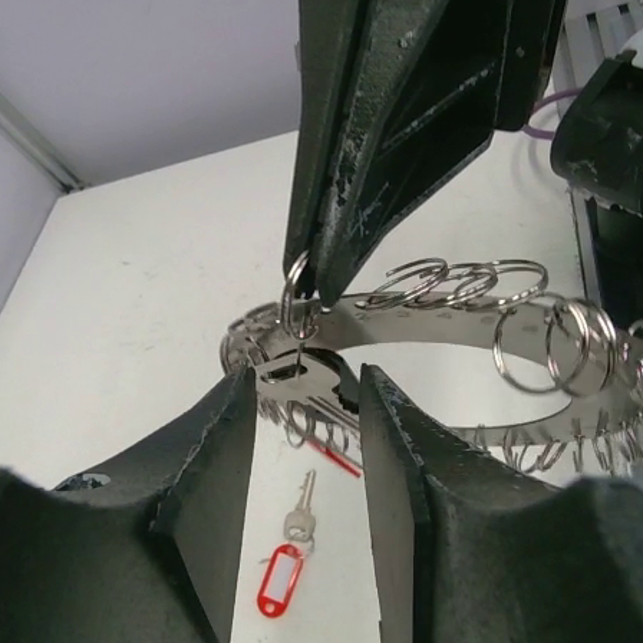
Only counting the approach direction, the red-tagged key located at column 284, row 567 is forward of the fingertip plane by 1.3in.
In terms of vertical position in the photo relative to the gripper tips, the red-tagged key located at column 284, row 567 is further down.
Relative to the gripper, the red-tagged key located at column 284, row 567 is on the left.
